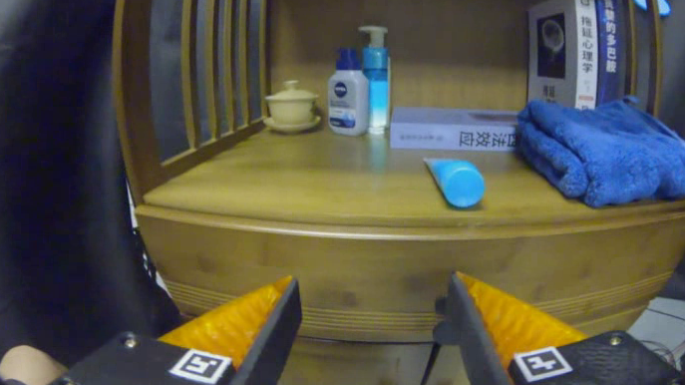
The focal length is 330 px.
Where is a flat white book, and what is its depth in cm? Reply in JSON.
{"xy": [452, 130], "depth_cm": 39.4}
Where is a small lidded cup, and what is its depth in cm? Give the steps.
Location: (291, 107)
Opposite edges: (267, 106), (317, 106)
Apparent size = 317 - 267 = 50 px
True size ≈ 7.5 cm
Depth = focal length · true size / apparent size = 330 · 7.5 / 50 = 49.5 cm
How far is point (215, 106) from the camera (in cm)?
35.6
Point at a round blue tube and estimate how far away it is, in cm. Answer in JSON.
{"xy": [456, 181], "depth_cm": 22.6}
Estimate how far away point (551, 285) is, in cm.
22.3
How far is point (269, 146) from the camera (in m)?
0.398
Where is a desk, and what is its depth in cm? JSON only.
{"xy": [322, 187], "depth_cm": 27.1}
